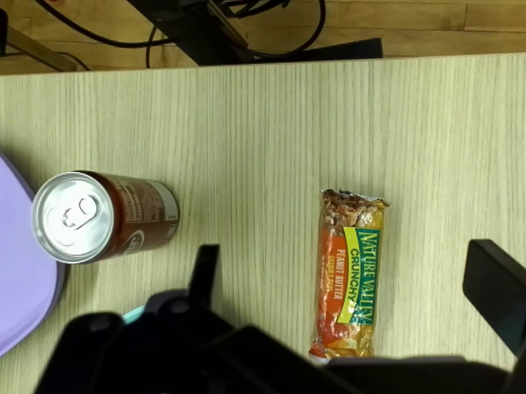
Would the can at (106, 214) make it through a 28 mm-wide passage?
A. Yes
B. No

B

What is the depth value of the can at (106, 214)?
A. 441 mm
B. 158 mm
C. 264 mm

C

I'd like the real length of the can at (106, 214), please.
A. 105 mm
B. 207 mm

A

